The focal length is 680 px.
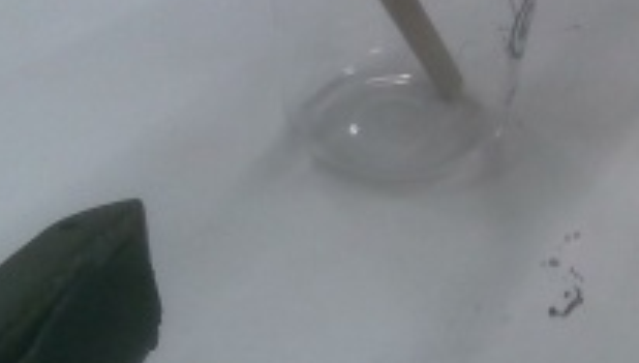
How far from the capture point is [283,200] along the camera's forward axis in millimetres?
198

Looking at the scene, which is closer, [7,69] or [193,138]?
[193,138]

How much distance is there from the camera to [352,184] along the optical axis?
0.201 metres

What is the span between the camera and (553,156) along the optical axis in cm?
20.8

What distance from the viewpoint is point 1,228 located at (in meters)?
0.194

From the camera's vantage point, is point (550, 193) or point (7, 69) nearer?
point (550, 193)

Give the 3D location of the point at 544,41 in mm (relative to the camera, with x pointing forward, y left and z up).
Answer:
(253, -87, 54)

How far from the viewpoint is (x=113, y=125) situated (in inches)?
8.80

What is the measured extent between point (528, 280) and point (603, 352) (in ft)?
0.086

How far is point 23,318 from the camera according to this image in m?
0.067

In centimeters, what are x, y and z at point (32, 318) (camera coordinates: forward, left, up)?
(6.8, 2.8, -1.3)

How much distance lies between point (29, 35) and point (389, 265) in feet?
0.552

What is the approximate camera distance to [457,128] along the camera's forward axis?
18.9 cm

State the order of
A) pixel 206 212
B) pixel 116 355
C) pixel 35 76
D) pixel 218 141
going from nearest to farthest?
pixel 116 355 → pixel 206 212 → pixel 218 141 → pixel 35 76

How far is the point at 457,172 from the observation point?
204 mm

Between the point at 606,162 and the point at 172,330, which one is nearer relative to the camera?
the point at 172,330

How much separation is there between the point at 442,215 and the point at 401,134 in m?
0.026

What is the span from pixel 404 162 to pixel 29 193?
109 millimetres

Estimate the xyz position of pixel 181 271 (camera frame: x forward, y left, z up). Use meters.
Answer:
(0.181, 0.036, -0.024)

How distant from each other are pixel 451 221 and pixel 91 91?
0.130 m

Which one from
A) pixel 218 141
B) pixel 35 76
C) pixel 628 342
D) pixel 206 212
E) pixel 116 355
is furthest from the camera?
pixel 35 76

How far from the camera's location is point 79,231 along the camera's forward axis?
84 millimetres

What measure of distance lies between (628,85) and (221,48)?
0.148 m
